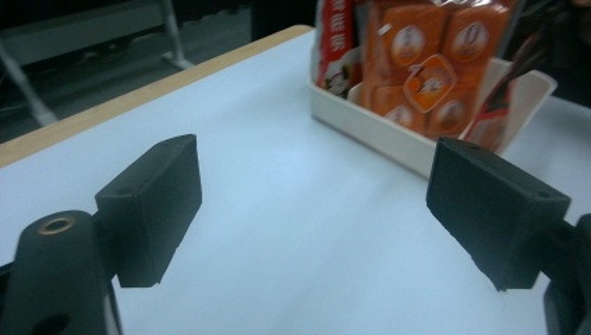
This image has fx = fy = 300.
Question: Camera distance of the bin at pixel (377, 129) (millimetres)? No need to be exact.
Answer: 328 mm.

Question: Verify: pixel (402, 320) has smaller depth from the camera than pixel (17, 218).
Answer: Yep.

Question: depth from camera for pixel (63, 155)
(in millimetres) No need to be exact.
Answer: 332 mm.

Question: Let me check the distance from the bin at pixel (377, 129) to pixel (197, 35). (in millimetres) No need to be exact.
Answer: 2189 mm.

